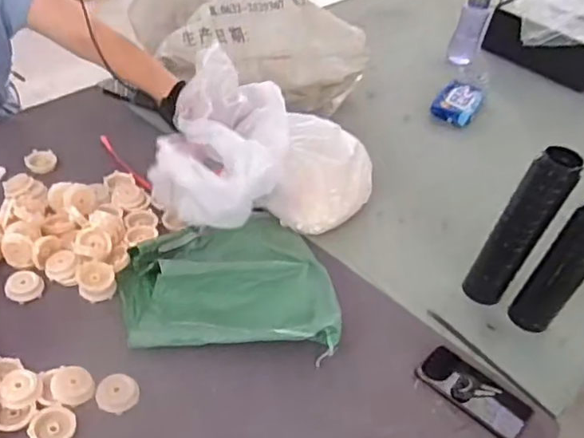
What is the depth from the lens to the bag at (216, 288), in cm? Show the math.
Edge pixels: (117, 280), (337, 298)
Real size across the line of sight: about 36.2 cm
Size in the image = sqrt((337 - 117)^2 + (298 - 280)^2) = 221 px
Focal length: about 550 px
Depth = focal length * real size / size in the image = 550 * 36.2 / 221 = 90.1 cm
